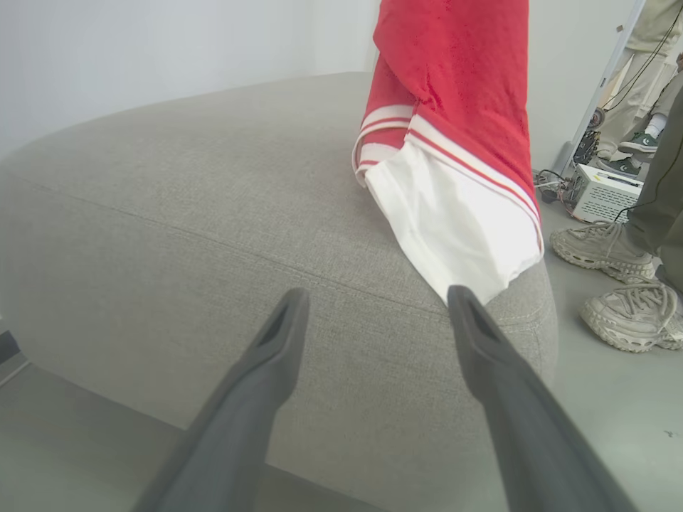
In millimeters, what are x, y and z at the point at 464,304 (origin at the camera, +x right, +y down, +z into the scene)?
(34, 14, 93)

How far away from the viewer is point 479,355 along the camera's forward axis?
0.076 m

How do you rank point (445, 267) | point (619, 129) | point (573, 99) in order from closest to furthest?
1. point (445, 267)
2. point (573, 99)
3. point (619, 129)

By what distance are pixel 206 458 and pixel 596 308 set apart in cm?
87.5

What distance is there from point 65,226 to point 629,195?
4.768 feet

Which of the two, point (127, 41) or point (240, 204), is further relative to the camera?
point (127, 41)

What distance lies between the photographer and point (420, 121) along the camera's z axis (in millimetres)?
243

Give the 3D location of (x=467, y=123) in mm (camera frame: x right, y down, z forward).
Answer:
(91, -97, 247)

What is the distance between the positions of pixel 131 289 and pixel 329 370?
16.5 centimetres

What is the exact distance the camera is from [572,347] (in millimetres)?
670

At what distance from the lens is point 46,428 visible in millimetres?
459

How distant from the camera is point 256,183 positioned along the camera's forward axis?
0.314 metres

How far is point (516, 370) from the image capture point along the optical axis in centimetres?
6.8

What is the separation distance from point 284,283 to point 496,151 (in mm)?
183

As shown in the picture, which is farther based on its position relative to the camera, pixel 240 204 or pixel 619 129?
pixel 619 129

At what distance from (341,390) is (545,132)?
1.505 m

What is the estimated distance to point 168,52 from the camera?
0.627 meters

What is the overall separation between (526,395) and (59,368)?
0.456 metres

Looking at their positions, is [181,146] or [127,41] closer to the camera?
[181,146]

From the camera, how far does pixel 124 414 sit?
483 mm

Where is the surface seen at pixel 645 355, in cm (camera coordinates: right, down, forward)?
(66.4, 21.8, 66.1)

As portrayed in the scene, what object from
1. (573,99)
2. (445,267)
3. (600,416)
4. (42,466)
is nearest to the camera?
(445,267)

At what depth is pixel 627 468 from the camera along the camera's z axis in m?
0.459
